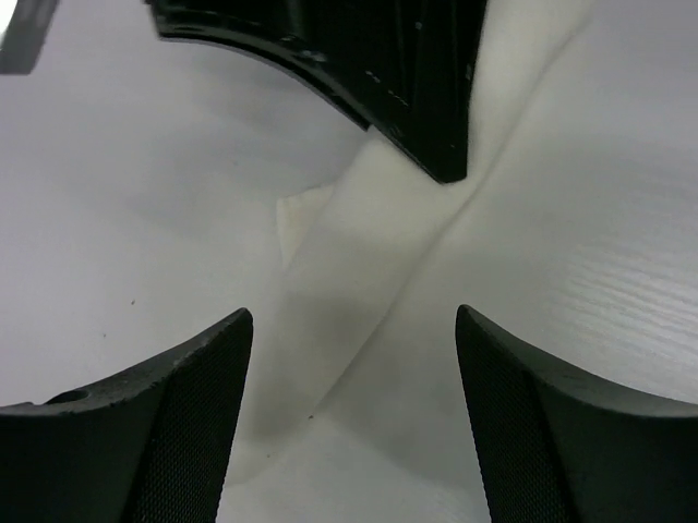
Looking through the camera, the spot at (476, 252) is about 18.8 cm away.
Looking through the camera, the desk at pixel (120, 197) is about 28.3 cm away.
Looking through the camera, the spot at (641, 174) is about 17.0 cm away.
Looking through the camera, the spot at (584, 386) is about 8.4 cm away.
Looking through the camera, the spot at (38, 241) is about 30.7 cm away.
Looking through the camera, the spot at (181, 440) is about 9.0 cm away.
